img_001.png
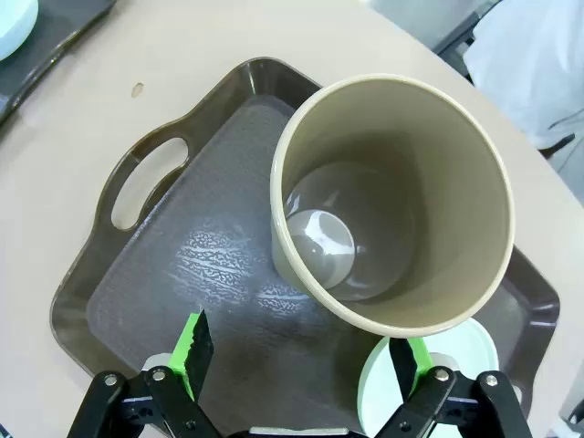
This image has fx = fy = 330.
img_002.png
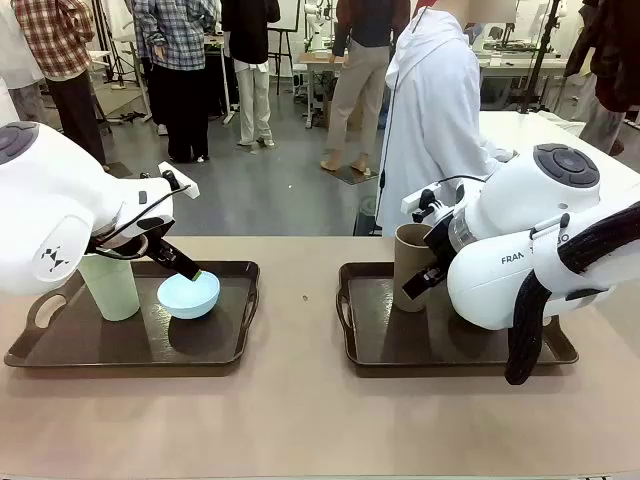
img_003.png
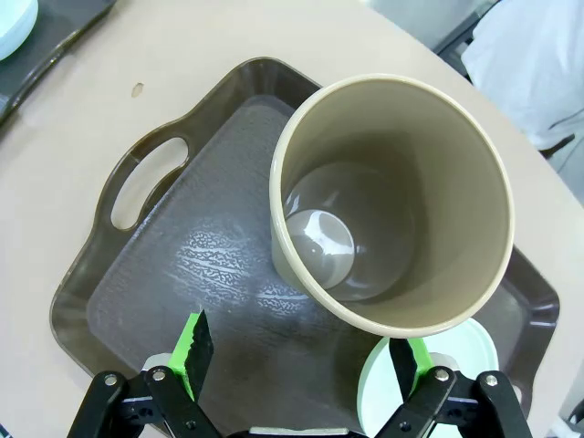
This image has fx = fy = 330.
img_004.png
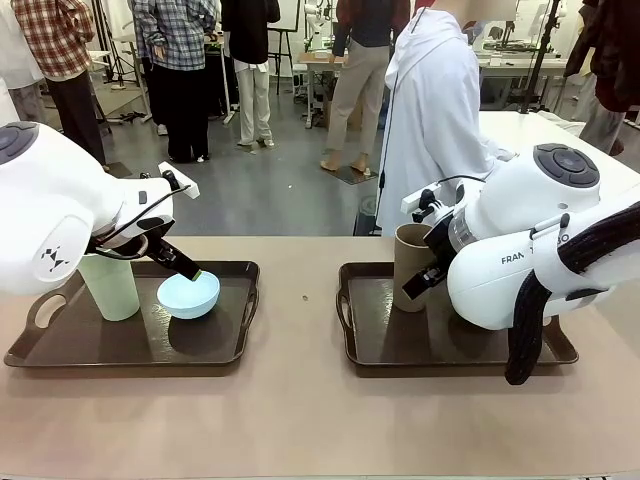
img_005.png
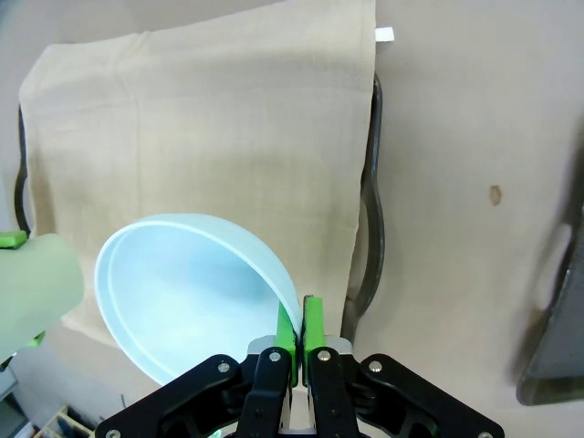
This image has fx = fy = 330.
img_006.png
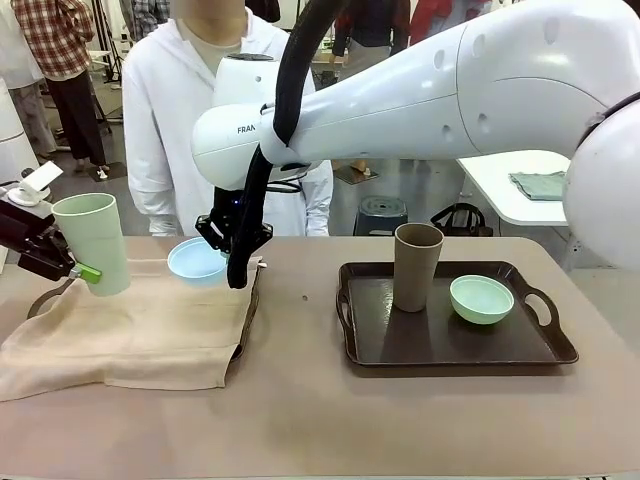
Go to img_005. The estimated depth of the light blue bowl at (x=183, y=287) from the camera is 16.8 cm.
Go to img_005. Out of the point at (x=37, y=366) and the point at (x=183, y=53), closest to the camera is the point at (x=183, y=53).
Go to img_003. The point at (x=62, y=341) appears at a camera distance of 19.4 cm.
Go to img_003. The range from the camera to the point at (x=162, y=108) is 26.3 cm.
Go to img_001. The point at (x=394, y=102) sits 11.6 cm from the camera.
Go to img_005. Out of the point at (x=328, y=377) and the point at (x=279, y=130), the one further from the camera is the point at (x=279, y=130).
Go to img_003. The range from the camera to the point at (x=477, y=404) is 8.1 cm.
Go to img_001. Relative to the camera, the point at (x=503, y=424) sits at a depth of 6.5 cm.
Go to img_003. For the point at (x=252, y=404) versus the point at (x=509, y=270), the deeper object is the point at (x=509, y=270).
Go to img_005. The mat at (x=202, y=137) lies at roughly 25.6 cm from the camera.
